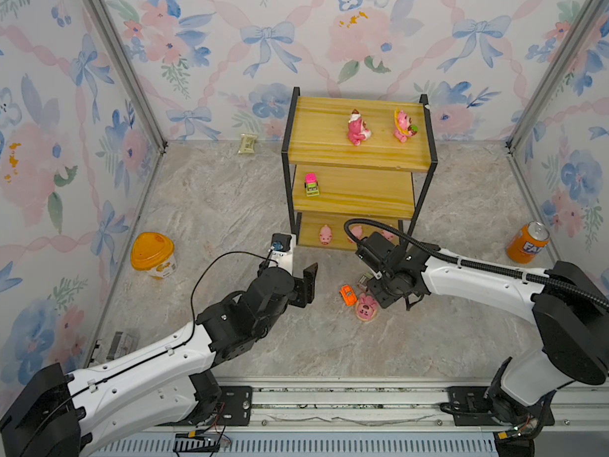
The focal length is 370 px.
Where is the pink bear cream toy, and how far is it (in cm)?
(358, 132), 72.8 cm
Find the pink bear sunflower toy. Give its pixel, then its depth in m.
(403, 128), 0.723 m
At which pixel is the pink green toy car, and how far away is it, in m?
(311, 183), 0.867 m
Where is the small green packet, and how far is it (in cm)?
(247, 147), 119.8 cm
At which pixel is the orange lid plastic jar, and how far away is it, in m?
(152, 253), 0.851 m
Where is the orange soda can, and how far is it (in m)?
(522, 247), 0.905 m
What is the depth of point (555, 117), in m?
1.065
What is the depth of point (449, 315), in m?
0.876
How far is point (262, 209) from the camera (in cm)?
106.2
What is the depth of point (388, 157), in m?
0.725
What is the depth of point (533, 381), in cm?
57.8
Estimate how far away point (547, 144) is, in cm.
109.7
